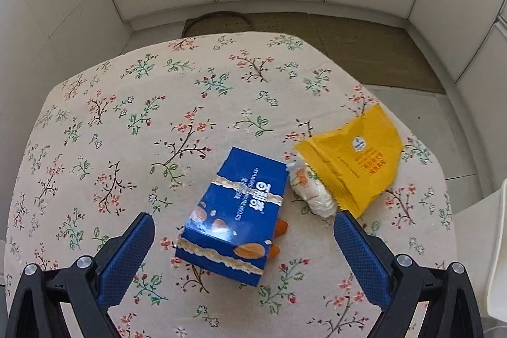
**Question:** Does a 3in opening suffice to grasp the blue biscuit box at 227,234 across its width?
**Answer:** yes

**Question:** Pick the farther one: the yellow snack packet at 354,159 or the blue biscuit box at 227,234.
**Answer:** the yellow snack packet

